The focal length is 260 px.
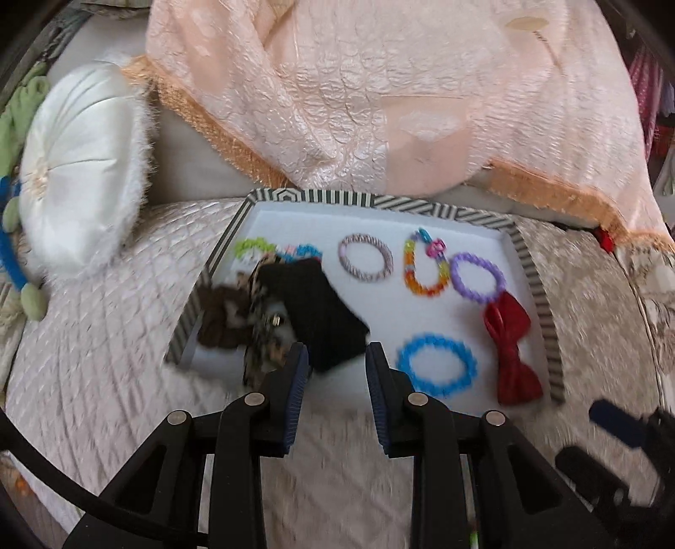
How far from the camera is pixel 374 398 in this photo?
0.092 metres

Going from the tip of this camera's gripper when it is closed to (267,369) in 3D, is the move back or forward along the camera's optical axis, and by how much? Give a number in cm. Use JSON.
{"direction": "forward", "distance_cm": 4.7}

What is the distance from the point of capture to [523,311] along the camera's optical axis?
209 millimetres

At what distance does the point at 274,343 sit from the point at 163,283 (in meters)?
0.188

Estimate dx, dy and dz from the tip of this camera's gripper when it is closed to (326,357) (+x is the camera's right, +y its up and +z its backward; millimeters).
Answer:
(-8, -20, -56)

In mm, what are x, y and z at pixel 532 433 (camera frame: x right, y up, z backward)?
(174, -134, -153)

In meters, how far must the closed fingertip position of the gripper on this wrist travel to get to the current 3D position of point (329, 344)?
0.059

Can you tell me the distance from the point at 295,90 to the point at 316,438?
1.183 ft

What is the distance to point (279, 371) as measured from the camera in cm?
9.3

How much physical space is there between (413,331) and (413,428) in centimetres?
15.7

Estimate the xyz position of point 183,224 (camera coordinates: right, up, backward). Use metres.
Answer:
(-0.232, 0.089, -0.333)

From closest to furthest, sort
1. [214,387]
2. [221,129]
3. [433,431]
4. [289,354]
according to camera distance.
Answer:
[433,431]
[289,354]
[214,387]
[221,129]

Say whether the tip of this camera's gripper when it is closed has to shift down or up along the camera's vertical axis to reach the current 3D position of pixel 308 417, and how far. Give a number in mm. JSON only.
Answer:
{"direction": "down", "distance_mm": 67}

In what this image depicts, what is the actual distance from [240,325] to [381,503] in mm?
175

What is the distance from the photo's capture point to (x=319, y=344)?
0.610ft

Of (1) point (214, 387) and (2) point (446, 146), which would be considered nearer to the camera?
(1) point (214, 387)

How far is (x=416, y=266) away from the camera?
0.861 ft

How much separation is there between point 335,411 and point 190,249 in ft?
0.859

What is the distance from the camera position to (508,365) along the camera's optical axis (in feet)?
0.563

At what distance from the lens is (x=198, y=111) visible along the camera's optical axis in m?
0.267

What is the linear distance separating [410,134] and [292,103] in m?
0.137

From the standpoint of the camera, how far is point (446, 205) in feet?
0.889

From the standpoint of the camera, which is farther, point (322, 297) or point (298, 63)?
point (298, 63)

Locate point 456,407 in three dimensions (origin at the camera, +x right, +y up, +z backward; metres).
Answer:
(0.095, -0.100, -0.176)

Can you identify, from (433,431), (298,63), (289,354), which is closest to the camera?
(433,431)

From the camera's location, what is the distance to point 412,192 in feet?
0.980

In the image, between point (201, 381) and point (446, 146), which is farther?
point (446, 146)
